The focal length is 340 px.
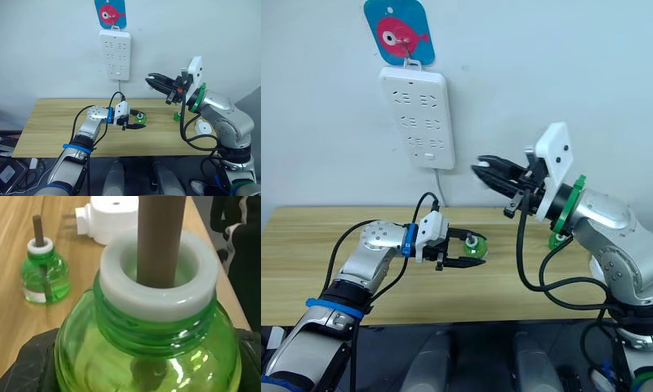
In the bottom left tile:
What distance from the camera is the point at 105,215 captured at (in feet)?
1.150

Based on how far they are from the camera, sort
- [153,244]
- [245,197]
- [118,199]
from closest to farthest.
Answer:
[153,244], [118,199], [245,197]

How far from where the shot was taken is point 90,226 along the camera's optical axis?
1.194 ft

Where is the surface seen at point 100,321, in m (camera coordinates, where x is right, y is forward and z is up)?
(-0.006, 0.067, -0.005)

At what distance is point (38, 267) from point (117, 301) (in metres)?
0.240

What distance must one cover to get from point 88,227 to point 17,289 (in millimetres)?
102

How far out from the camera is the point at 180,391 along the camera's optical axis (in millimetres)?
67

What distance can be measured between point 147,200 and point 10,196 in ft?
1.529

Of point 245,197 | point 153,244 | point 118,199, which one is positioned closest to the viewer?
point 153,244

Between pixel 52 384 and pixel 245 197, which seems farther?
pixel 245 197

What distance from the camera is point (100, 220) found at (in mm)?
354

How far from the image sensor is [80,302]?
74mm

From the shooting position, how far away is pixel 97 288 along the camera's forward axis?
6.6 cm

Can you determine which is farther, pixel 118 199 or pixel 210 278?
pixel 118 199

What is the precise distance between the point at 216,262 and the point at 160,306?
14 mm

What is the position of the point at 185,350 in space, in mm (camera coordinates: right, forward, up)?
(10, 66, -11)

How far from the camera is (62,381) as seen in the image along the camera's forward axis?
72 mm

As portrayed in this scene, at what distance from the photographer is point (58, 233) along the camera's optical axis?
395 mm

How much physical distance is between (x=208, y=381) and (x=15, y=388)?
0.038 m

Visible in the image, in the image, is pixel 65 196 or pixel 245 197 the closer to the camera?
pixel 65 196

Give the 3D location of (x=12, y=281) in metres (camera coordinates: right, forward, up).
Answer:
(-0.116, 0.328, 0.013)

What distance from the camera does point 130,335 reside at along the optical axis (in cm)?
6.3
